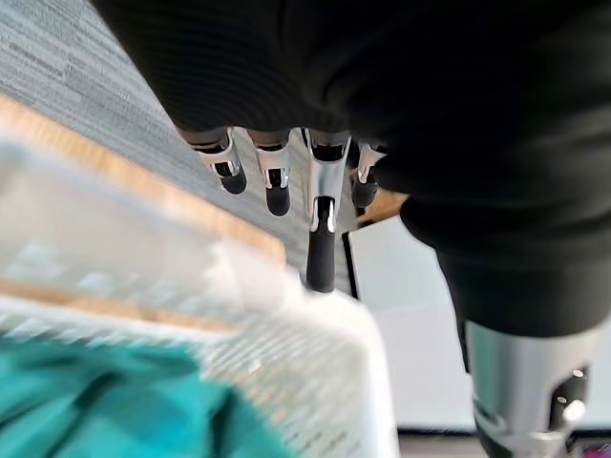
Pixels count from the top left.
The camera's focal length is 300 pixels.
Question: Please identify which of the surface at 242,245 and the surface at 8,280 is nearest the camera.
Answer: the surface at 8,280

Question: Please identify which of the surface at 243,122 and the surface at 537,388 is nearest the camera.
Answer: the surface at 537,388

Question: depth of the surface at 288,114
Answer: approximately 3.2 inches

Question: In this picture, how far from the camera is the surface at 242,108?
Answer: approximately 3.2 inches

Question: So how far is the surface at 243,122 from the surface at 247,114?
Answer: approximately 0.2 inches

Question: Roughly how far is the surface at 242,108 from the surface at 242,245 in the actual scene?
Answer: approximately 3.6 inches

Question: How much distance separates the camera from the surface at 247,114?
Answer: approximately 3.3 inches

